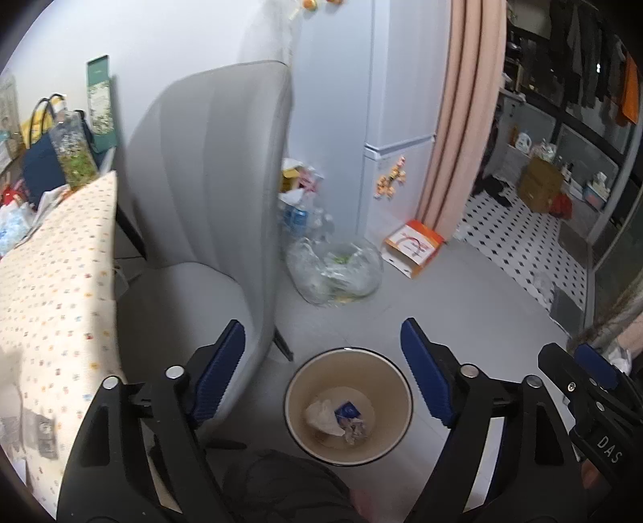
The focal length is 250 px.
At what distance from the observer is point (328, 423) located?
1.763ft

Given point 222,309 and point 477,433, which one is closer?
point 477,433

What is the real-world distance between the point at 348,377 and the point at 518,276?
124.3cm

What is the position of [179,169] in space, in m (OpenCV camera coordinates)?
(-0.310, -0.194, 0.453)

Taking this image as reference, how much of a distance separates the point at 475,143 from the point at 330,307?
94.2 centimetres

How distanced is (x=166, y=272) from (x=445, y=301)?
3.615 feet

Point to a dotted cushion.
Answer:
(52, 282)

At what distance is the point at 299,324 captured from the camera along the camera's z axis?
0.96 meters

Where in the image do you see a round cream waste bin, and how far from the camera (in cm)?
(402, 386), 42.0 cm

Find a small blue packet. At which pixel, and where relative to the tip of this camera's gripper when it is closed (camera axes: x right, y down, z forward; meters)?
(348, 410), offset (0.072, 0.376, 0.439)

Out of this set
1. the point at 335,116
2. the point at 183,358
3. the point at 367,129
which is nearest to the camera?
the point at 183,358

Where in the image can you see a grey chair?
[209,193]

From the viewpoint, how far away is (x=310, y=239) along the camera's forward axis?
0.99 meters

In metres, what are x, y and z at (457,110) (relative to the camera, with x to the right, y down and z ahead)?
(0.568, -0.617, 0.784)

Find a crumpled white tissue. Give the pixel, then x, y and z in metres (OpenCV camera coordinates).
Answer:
(324, 416), at (0.007, 0.417, 0.553)

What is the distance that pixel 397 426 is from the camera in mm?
398

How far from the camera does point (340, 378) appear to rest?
579 mm

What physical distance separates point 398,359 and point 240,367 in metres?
0.65

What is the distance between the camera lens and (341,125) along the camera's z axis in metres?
0.79

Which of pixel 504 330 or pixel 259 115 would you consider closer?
pixel 259 115

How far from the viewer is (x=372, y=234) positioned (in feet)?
3.45

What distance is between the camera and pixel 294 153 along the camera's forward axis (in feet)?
3.61
